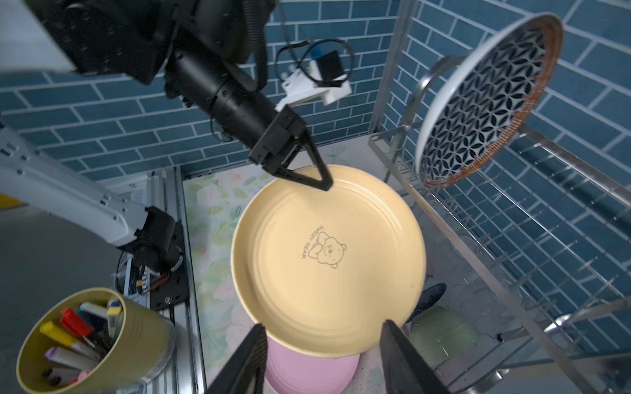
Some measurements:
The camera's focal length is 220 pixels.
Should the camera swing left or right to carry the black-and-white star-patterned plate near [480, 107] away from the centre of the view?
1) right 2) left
2
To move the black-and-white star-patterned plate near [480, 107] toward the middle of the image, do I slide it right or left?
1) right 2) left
2
